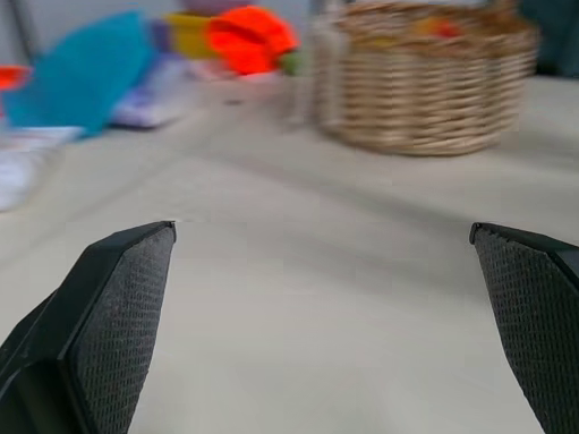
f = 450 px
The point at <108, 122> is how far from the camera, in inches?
Approximately 17 in

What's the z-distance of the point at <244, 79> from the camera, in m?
Approximately 0.61 m

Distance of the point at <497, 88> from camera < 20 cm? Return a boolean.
False

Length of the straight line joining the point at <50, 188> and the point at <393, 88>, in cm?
Approximately 29 cm

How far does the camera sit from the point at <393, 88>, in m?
Approximately 0.37 m

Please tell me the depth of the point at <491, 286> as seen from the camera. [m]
Approximately 0.10 m

